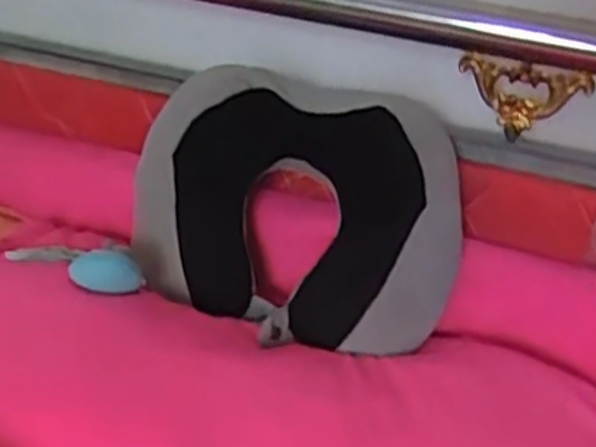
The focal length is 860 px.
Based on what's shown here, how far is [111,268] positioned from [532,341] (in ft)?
1.298

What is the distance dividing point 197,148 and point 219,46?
24.6 cm

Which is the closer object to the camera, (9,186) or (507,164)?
(507,164)

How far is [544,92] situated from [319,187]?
0.247 meters

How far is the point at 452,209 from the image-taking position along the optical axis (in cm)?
81.8

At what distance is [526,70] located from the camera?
801mm

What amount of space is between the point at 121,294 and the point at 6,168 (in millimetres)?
312

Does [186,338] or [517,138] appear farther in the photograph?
[517,138]

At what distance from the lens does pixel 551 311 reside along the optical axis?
814 millimetres

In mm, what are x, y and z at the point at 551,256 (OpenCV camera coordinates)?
(239, 31, 823)

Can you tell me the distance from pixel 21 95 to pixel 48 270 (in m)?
0.354

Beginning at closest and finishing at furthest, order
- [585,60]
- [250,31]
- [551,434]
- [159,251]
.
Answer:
[551,434] → [585,60] → [159,251] → [250,31]

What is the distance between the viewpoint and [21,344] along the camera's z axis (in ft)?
2.200

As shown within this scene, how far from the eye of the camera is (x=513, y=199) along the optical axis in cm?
81.8

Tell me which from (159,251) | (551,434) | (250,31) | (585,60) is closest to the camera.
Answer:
(551,434)

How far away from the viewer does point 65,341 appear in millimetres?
682

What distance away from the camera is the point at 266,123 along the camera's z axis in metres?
0.832

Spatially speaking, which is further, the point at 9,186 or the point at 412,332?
the point at 9,186

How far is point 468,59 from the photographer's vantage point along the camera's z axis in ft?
2.690

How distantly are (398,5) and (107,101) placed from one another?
0.378 m

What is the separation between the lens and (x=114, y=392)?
24.80 inches

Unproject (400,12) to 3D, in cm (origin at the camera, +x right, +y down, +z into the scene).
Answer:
(10.0, -20.6, 84.9)

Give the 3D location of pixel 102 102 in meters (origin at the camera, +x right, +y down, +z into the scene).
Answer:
(-0.234, -0.144, 1.029)
